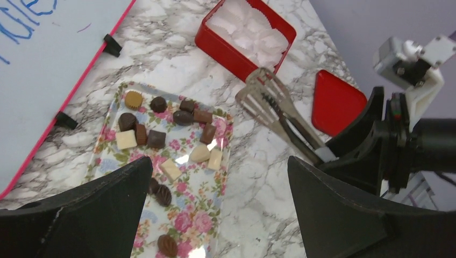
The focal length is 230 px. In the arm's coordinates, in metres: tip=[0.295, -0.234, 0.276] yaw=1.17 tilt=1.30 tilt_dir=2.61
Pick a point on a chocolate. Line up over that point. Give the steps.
Chocolate: at (208, 134)
Spot straight below the gripper: (154, 202)
Offset right in the image ≈ 0.075 m
Offset up in the image ≈ 0.118 m
Image right, in the arm's axes = (cos(yaw), sin(yaw)) = (cos(1.17), sin(1.17)) = (0.390, 0.921)
Image up, in the arm's axes = (-sin(yaw), cos(yaw)) = (-0.921, 0.390)
Move = offset right * image right + offset up * image up = 0.075 * (0.390, 0.921) + 0.118 * (-0.921, 0.390) = (-0.079, 0.115) m
New position = tip + move = (0.295, -0.234) + (-0.079, 0.115) = (0.216, -0.119) m
Length of the move = sqrt((-0.079)^2 + 0.115^2) = 0.140 m
Already lined up (within 0.02 m)? 0.140 >= 0.02, so no
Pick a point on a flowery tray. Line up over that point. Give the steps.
Flowery tray: at (185, 220)
Spot straight below the gripper: (154, 202)
Offset right in the image ≈ 0.052 m
Offset up in the image ≈ -0.026 m
Image right, in the arm's axes = (cos(yaw), sin(yaw)) = (cos(1.17), sin(1.17)) = (0.390, 0.921)
Image up, in the arm's axes = (-sin(yaw), cos(yaw)) = (-0.921, 0.390)
Move = offset right * image right + offset up * image up = 0.052 * (0.390, 0.921) + (-0.026) * (-0.921, 0.390) = (0.044, 0.038) m
New position = tip + move = (0.295, -0.234) + (0.044, 0.038) = (0.339, -0.196) m
Length of the move = sqrt(0.044^2 + 0.038^2) = 0.058 m
Already lined up (within 0.02 m)? 0.058 >= 0.02, so no
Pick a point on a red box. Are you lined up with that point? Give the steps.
Red box: at (211, 43)
Spot straight below the gripper: (154, 202)
Offset right in the image ≈ 0.067 m
Offset up in the image ≈ 0.310 m
Image right, in the arm's axes = (cos(yaw), sin(yaw)) = (cos(1.17), sin(1.17)) = (0.390, 0.921)
Image up, in the arm's axes = (-sin(yaw), cos(yaw)) = (-0.921, 0.390)
Move = offset right * image right + offset up * image up = 0.067 * (0.390, 0.921) + 0.310 * (-0.921, 0.390) = (-0.259, 0.183) m
New position = tip + move = (0.295, -0.234) + (-0.259, 0.183) = (0.036, -0.051) m
Length of the move = sqrt((-0.259)^2 + 0.183^2) = 0.317 m
Lined up (within 0.02 m)? 0.317 >= 0.02, so no
